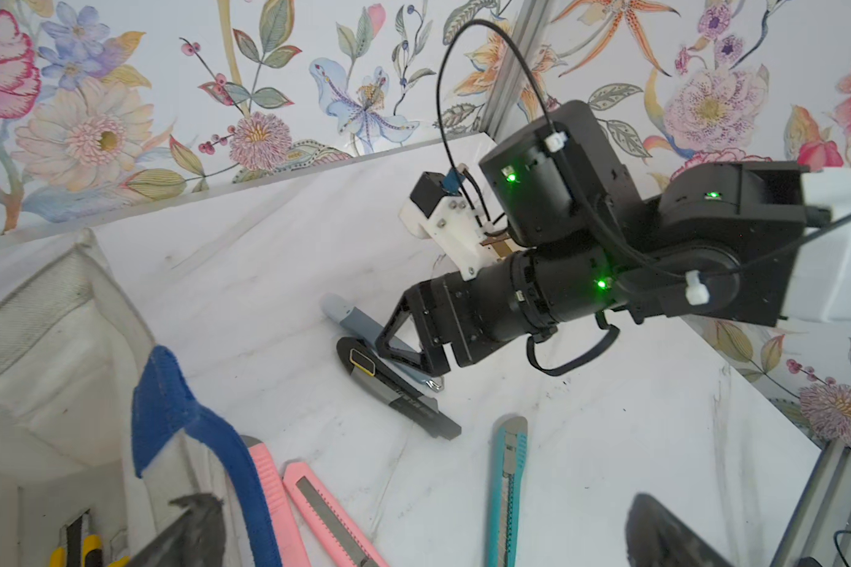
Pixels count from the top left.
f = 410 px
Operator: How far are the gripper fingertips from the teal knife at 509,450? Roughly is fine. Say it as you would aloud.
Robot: three hundred sixty millimetres
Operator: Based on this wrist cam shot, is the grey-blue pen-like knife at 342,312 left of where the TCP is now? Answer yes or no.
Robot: yes
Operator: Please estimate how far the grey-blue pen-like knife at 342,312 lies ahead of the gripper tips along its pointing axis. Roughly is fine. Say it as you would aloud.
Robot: three hundred fifty-three millimetres
